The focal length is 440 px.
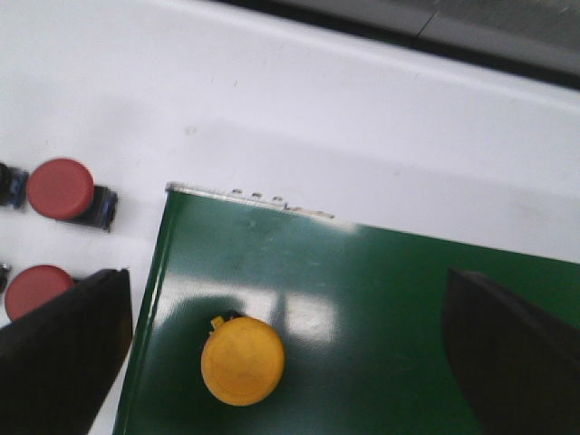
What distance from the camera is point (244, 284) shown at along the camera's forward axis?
11.00 inches

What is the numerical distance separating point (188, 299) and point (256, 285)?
42 mm

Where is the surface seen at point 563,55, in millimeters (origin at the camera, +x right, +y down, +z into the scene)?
(238, -124, 391)

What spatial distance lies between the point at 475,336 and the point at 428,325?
0.702ft

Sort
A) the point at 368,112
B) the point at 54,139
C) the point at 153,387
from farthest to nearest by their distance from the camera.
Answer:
1. the point at 368,112
2. the point at 54,139
3. the point at 153,387

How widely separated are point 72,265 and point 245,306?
0.144 metres

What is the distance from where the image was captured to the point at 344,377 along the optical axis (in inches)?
10.85

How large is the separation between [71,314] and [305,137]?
317 mm

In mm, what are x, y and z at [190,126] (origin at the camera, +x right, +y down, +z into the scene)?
(-83, -59, 368)

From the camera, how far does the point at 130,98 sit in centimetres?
36.6

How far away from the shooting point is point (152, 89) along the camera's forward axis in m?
0.371

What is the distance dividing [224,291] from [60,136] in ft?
0.626

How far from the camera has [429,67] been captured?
412 millimetres

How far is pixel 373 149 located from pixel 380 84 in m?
0.062

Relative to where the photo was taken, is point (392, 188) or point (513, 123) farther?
point (513, 123)

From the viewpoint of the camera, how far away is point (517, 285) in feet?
0.996

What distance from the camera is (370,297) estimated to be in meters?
0.288

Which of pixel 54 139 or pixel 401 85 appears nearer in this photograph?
pixel 54 139

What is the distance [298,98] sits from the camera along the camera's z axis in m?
0.388

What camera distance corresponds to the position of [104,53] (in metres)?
0.371

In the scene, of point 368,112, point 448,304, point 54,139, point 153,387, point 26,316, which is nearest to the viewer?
point 26,316

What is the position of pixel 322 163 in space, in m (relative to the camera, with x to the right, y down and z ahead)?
(0.027, -0.029, 0.378)

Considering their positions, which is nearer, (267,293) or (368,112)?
(267,293)
